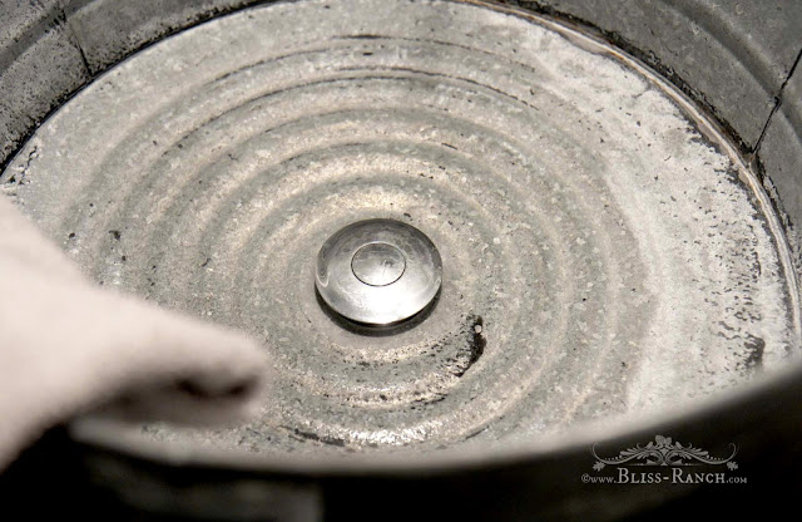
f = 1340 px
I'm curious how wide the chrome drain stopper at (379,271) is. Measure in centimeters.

6.6 cm.

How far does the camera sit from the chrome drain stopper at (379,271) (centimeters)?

70.4 cm.

